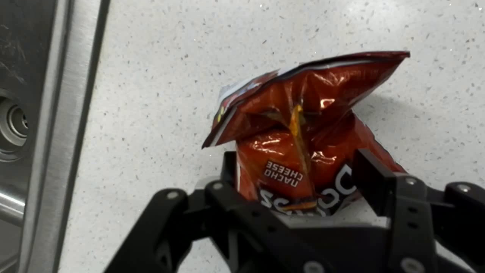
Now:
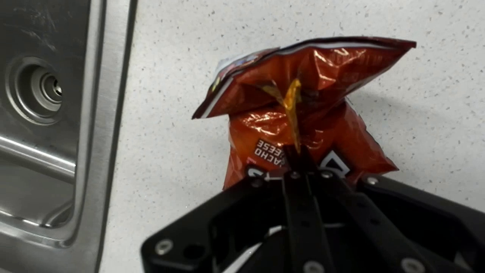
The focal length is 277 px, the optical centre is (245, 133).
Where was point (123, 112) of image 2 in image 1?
[81, 160]
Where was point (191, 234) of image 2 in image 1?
on the gripper
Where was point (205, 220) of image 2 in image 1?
on the gripper
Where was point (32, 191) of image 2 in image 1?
out of view
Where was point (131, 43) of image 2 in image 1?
[93, 84]
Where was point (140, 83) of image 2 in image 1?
[101, 130]
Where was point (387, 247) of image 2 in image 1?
on the gripper
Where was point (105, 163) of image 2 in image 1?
[57, 217]
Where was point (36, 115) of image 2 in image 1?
[0, 150]
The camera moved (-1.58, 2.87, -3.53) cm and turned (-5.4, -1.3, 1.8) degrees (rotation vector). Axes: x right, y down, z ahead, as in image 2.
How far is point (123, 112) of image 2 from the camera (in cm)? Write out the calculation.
Match in image 1: (81, 160)
Lens distortion: small
Without the rotation = (81, 160) rotated by (5.4, 1.3, -1.8) degrees = (91, 139)
Parallax in x = 91 - 123 = -32 px
Pixels from centre = 91 - 245 = -154 px
Depth = (focal length · move right - pixels from centre · move ahead) / parallax = (277 · (-1.58) - (-154) · (-3.53)) / (-32) = (-437.66 - 543.62) / (-32) = -981.28 / (-32) = 30.7 cm
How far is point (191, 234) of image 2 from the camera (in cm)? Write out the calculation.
Match in image 1: it moves with the camera, so can't triangulate
Depth ≈ 8.9 cm
